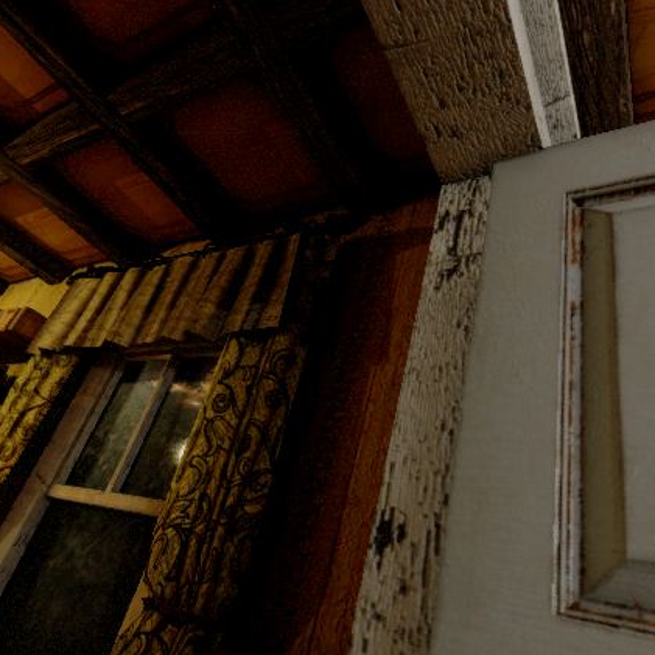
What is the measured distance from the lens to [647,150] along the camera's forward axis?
2.81ft

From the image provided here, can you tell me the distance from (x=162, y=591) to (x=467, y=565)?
3.78 feet

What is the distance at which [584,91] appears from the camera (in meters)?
1.54

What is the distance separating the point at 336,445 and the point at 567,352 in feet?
3.31

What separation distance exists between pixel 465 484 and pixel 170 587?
114 centimetres

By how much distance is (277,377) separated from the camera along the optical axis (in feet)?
5.54

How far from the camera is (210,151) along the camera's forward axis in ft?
7.70

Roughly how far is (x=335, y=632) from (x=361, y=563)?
0.58ft

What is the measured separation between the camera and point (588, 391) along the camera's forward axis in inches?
27.1

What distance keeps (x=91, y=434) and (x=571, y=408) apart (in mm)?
2355

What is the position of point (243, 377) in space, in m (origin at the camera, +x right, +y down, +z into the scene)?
(-0.30, 0.18, 1.81)

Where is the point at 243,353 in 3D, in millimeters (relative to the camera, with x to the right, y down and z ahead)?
(-306, 101, 1860)

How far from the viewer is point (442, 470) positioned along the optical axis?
748 millimetres

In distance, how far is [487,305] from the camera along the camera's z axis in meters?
0.84

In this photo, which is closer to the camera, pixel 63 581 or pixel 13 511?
pixel 63 581

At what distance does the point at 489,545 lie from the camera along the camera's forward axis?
24.6 inches

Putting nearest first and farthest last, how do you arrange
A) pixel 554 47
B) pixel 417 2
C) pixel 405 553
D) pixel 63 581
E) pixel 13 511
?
pixel 405 553
pixel 417 2
pixel 554 47
pixel 63 581
pixel 13 511

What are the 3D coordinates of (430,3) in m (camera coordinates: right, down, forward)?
(0.17, -0.54, 0.83)

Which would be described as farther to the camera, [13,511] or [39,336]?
[39,336]

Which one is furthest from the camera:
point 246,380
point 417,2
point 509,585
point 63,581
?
point 63,581

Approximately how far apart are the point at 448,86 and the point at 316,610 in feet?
4.31

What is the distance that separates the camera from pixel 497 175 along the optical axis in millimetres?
1015

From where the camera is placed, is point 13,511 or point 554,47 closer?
point 554,47
